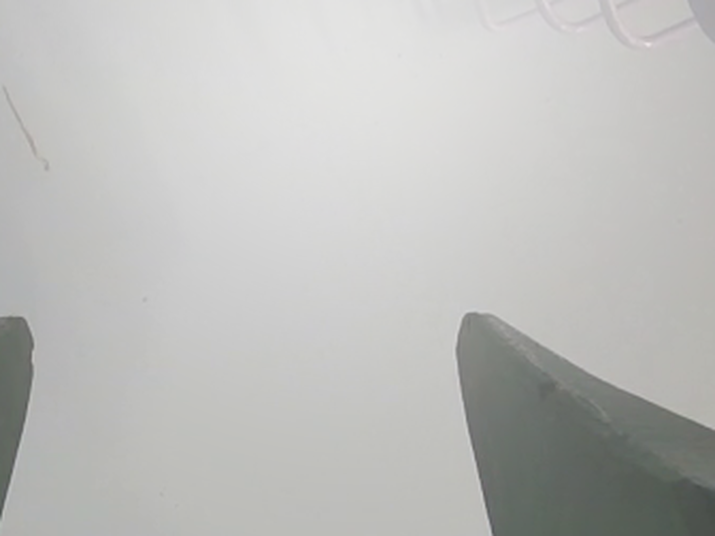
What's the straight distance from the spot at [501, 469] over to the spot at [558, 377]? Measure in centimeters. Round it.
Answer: About 2 cm
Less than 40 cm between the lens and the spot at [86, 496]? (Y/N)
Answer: Y
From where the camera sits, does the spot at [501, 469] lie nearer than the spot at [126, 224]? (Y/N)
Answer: Y
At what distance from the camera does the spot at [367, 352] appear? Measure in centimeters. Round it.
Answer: About 29 cm
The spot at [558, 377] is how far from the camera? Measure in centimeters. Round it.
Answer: About 11 cm
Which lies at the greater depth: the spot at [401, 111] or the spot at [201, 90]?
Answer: The spot at [401, 111]
